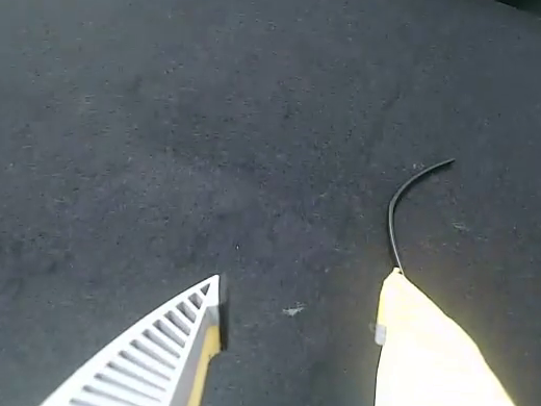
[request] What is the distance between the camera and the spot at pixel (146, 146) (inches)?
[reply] 10.1 inches
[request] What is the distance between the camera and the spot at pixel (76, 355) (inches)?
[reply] 7.7 inches
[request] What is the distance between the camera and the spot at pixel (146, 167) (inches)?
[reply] 9.8 inches
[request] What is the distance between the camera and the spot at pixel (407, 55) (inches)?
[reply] 12.9 inches
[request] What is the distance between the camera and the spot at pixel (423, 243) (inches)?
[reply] 9.8 inches
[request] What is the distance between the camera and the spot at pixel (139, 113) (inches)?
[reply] 10.6 inches
